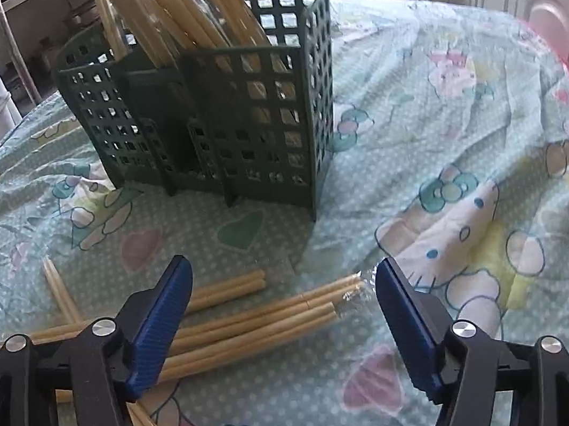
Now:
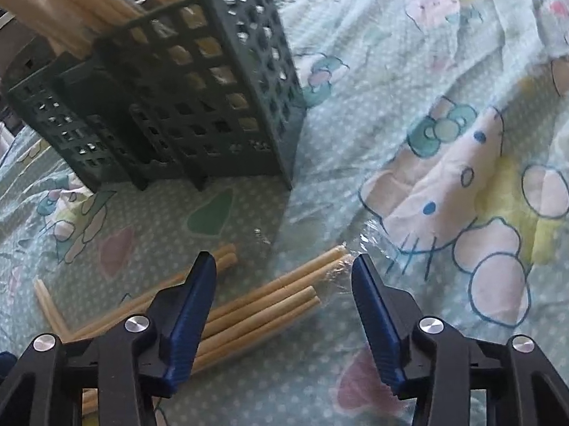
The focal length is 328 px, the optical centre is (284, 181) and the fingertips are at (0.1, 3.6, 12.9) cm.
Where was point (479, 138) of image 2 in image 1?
[477, 203]
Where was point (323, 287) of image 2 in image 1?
[340, 305]
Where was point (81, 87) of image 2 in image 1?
[146, 91]
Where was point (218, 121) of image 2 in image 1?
[269, 152]
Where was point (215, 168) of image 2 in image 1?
[249, 190]
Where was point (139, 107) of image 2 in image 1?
[198, 123]
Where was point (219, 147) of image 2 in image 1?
[261, 174]
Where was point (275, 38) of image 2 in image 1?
[327, 89]
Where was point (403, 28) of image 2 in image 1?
[425, 94]
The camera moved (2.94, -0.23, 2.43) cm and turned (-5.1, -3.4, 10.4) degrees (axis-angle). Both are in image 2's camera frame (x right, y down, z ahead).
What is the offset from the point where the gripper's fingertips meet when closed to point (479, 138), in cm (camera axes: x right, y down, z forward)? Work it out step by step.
In image 1: (477, 203)
Lens distortion: too large to triangulate
Depth ≈ 14.0 cm
Right of the camera ≈ 9.6 cm
Down from the camera ≈ -2.1 cm
From the fingertips = (right, down, depth) - fingertips = (9.6, -2.1, 14.0) - (0.1, 3.6, 12.9) = (9.5, -5.7, 1.1) cm
Would the fingertips close on that exact spot? no
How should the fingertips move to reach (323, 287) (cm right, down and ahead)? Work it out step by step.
In image 1: (340, 305)
Lens distortion: too large to triangulate
Depth ≈ 13.0 cm
Right of the camera ≈ 1.6 cm
Down from the camera ≈ 4.4 cm
From the fingertips = (right, down, depth) - fingertips = (1.6, 4.4, 13.0) - (0.1, 3.6, 12.9) = (1.5, 0.8, 0.1) cm
Would the fingertips close on that exact spot? yes
